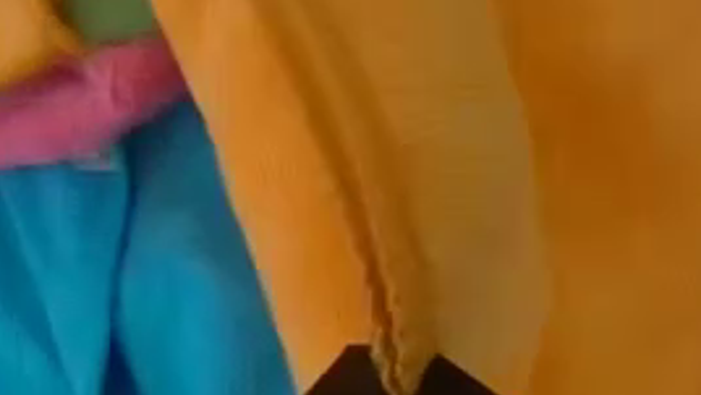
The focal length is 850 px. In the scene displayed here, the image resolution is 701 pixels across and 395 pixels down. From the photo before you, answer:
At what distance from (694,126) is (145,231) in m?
0.143

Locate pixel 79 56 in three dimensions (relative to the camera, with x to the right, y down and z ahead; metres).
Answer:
(-0.072, -0.037, 0.224)

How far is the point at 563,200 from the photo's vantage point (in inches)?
7.51

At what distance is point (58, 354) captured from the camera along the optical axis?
9.52 inches

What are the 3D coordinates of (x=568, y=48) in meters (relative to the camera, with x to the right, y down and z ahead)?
(0.051, -0.034, 0.201)

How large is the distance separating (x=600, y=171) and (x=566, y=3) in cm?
4.2

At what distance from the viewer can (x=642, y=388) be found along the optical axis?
0.178 m

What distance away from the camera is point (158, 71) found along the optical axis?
22.8cm

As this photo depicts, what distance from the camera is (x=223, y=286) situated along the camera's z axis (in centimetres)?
21.9

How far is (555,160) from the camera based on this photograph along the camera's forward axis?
0.194m

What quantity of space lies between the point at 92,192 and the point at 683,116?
16.0 cm

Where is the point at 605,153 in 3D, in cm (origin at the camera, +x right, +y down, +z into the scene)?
(5.7, -1.0, 19.2)

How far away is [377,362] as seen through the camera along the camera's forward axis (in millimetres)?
98

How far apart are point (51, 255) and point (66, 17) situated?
0.070 m

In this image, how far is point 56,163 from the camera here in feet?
0.829

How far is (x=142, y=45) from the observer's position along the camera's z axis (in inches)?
8.89
